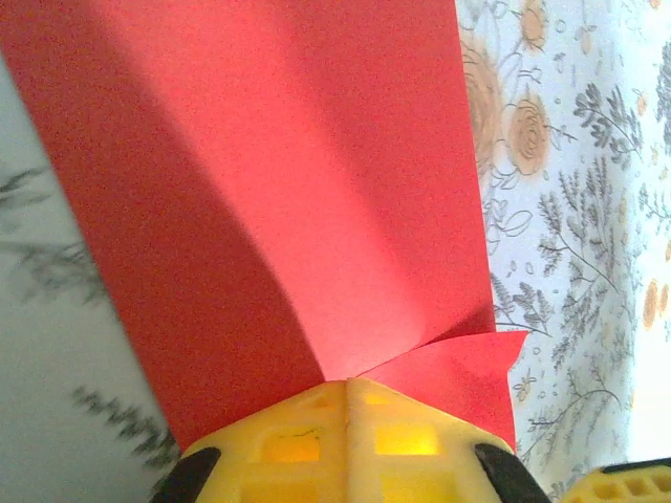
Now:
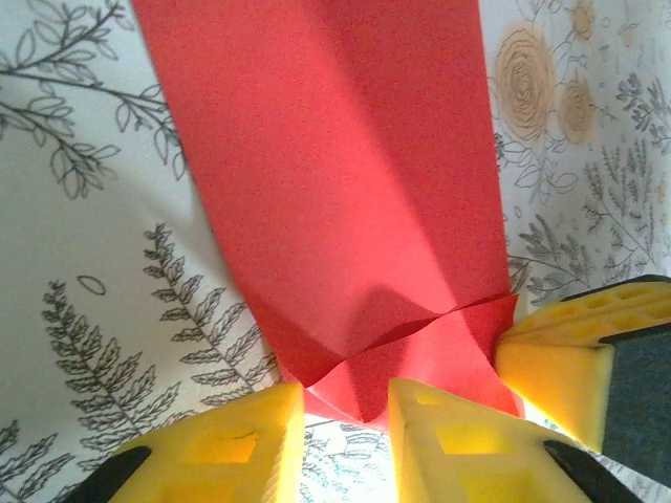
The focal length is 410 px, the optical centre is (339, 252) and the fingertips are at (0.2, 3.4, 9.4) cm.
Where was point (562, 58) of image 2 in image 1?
[510, 73]
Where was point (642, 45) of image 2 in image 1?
[601, 50]
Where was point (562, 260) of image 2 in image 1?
[515, 314]
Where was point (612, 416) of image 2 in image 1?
out of view
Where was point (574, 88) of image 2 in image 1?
[525, 108]
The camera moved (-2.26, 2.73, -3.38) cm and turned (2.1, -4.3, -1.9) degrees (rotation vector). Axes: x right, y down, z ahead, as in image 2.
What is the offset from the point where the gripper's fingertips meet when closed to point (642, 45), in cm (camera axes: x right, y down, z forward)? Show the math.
In image 1: (601, 50)
Lens distortion: small
Without the rotation = (601, 50) rotated by (-2.1, 4.3, 1.9) degrees = (648, 68)
Disparity in y = 68 - 45 = 23 px
Pixels from centre = 68 - 252 = -184 px
Depth = (focal length * move down - pixels from centre * move ahead) / disparity = (410 * 2.73 - (-184) * (-3.38)) / 23 = (1119.3 - 621.92) / 23 = 497.38 / 23 = 21.6 cm
Right of the camera ≈ 16.1 cm
Down from the camera ≈ -11.0 cm
Offset = (right, down, depth) - fingertips = (16.1, -11.0, 21.6) - (0.2, 3.4, 9.4) = (15.9, -14.4, 12.2) cm
Between the fingers? no
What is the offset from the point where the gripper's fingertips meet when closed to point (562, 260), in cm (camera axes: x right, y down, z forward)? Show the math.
In image 1: (515, 314)
Lens distortion: small
Without the rotation = (515, 314) rotated by (-2.1, 4.3, 1.9) degrees = (552, 339)
Disparity in y = 339 - 260 = 79 px
Pixels from centre = 339 - 252 = 87 px
Depth = (focal length * move down - pixels from centre * move ahead) / disparity = (410 * 2.73 - 87 * (-3.38)) / 79 = (1119.3 - (-294.06)) / 79 = 1413.36 / 79 = 17.9 cm
Right of the camera = (x - centre x) * depth / focal length = (562 - 339) * 17.9 / 410 = 9.7 cm
Down from the camera = (y - centre y) * depth / focal length = (260 - 252) * 17.9 / 410 = 0.3 cm
Offset = (right, down, depth) - fingertips = (9.7, 0.3, 17.9) - (0.2, 3.4, 9.4) = (9.5, -3.1, 8.5) cm
Between the fingers? no
